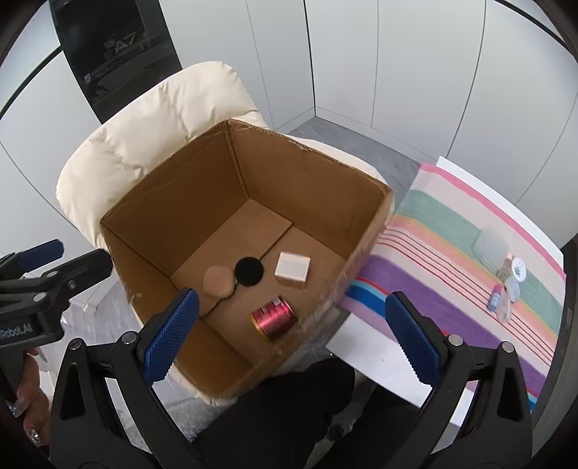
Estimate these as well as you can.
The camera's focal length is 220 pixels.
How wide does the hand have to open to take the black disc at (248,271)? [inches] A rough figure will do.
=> about 2 in
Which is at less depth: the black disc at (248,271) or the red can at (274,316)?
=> the red can
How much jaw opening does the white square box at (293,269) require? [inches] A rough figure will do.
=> about 2 in
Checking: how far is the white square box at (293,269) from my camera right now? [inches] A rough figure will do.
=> about 14 in
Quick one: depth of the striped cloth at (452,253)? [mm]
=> about 345 mm
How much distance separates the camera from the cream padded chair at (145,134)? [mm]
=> about 379 mm
